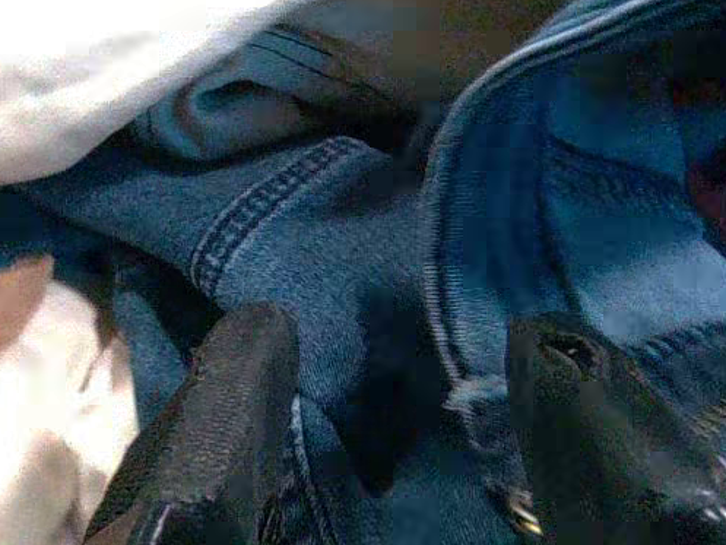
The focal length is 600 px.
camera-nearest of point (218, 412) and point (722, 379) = point (218, 412)
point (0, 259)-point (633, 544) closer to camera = point (633, 544)
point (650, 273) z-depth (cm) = 13.9
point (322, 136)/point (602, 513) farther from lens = point (322, 136)
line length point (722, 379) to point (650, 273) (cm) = 2.9
